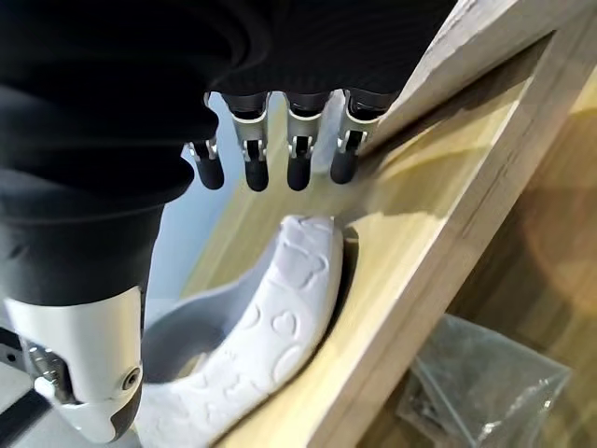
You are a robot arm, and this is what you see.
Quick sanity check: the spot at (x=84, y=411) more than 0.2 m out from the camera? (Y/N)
N
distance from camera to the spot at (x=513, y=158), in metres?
0.09 m
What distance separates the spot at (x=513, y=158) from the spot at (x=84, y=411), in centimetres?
15 cm
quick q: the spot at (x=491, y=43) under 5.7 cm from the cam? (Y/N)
N
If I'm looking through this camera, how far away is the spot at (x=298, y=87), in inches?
3 in
